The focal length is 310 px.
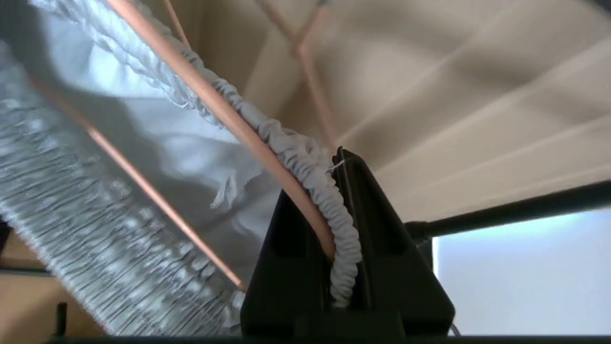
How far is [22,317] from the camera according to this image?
763mm

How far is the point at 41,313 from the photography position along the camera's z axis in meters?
0.779
